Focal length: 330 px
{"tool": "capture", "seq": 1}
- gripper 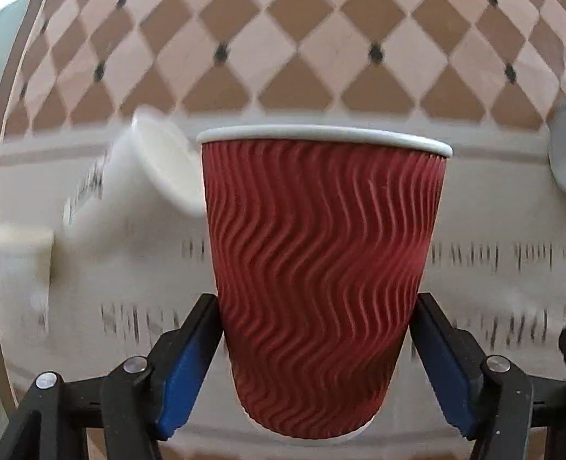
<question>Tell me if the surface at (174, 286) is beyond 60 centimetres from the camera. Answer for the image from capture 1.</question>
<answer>No.</answer>
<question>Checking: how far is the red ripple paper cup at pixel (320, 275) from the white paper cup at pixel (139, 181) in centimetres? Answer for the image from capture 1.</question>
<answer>13.6 centimetres.</answer>
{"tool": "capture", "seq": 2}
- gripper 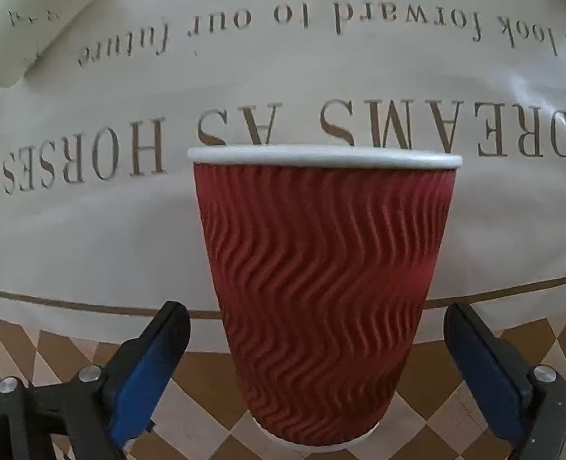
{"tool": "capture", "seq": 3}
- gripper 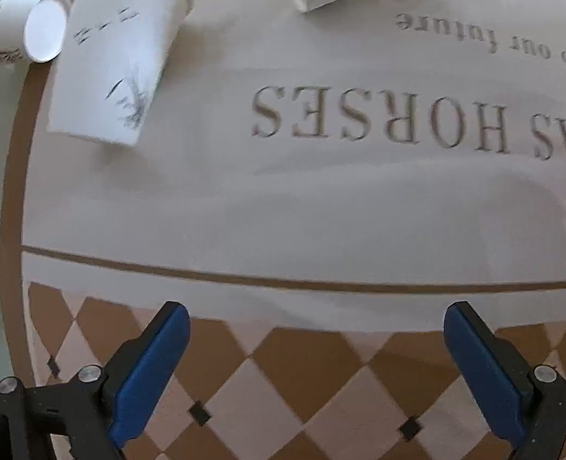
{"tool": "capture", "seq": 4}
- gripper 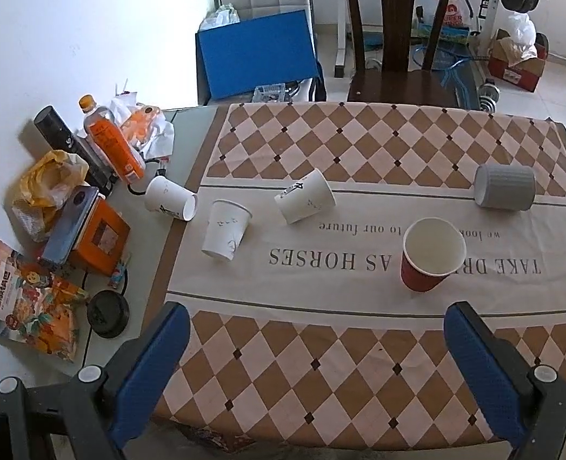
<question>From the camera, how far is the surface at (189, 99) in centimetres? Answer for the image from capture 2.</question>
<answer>15.5 centimetres.</answer>
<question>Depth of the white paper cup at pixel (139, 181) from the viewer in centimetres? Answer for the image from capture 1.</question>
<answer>17.3 centimetres.</answer>
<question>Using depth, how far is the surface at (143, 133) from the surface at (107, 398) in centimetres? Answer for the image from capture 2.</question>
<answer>13.4 centimetres.</answer>
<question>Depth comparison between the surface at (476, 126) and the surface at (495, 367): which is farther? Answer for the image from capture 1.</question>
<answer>The surface at (476, 126).</answer>
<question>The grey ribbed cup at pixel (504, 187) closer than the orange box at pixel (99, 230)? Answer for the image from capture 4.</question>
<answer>Yes.</answer>
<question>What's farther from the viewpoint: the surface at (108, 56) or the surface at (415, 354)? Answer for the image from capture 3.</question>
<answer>The surface at (415, 354).</answer>
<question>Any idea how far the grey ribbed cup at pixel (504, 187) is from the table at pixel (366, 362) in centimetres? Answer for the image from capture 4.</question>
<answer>37.7 centimetres.</answer>
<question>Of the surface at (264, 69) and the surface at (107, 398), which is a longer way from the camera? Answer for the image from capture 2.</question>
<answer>The surface at (264, 69).</answer>
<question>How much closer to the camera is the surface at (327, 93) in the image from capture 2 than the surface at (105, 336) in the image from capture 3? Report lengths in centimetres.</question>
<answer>3.3 centimetres.</answer>
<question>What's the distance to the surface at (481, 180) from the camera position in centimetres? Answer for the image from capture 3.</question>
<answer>15.3 centimetres.</answer>
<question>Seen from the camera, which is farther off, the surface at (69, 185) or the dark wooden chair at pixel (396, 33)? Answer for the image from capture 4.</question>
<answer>The dark wooden chair at pixel (396, 33).</answer>
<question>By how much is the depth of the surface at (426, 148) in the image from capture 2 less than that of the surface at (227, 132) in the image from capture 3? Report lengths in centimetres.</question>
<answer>2.5 centimetres.</answer>
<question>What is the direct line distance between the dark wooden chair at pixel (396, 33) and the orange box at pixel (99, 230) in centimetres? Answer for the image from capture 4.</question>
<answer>127.5 centimetres.</answer>
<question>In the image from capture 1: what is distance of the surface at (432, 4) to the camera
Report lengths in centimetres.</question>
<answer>21.9 centimetres.</answer>
